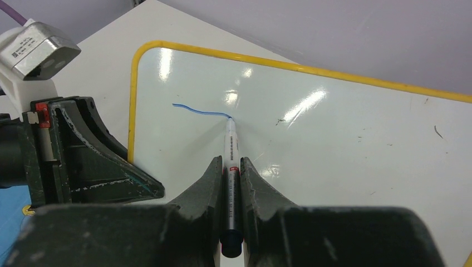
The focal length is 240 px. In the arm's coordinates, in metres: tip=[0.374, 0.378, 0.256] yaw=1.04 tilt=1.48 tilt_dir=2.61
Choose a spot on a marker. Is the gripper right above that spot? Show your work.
Marker: pixel (231, 167)
Where the gripper would land: (232, 161)
Gap right in the picture ~ -0.002 m
Gap up in the picture ~ -0.010 m
Picture right, in the arm's axes = (cos(yaw), sin(yaw)) = (cos(1.04), sin(1.04)) = (0.506, 0.862)
Picture up, in the arm's axes = (-sin(yaw), cos(yaw)) = (-0.862, 0.506)
Move = gap right * picture right + gap up * picture up = -0.002 * (0.506, 0.862) + (-0.010) * (-0.862, 0.506) = (0.008, -0.007) m
Target = tip + move = (0.374, 0.378) + (0.008, -0.007) = (0.382, 0.371) m
Length of the move = sqrt(0.008**2 + (-0.007)**2) = 0.011 m
Lined up (within 0.02 m)? 0.011 < 0.02, so yes
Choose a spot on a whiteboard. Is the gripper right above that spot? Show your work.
Whiteboard: pixel (334, 144)
Where the gripper would land: (232, 161)
Gap right in the picture ~ 0.091 m
Gap up in the picture ~ 0.038 m
Picture right, in the arm's axes = (cos(yaw), sin(yaw)) = (cos(1.04), sin(1.04)) = (0.506, 0.862)
Picture up, in the arm's axes = (-sin(yaw), cos(yaw)) = (-0.862, 0.506)
Move = gap right * picture right + gap up * picture up = 0.091 * (0.506, 0.862) + 0.038 * (-0.862, 0.506) = (0.013, 0.098) m
Target = tip + move = (0.374, 0.378) + (0.013, 0.098) = (0.387, 0.476) m
Length of the move = sqrt(0.013**2 + 0.098**2) = 0.099 m
Lined up (within 0.02 m)? 0.099 >= 0.02, so no
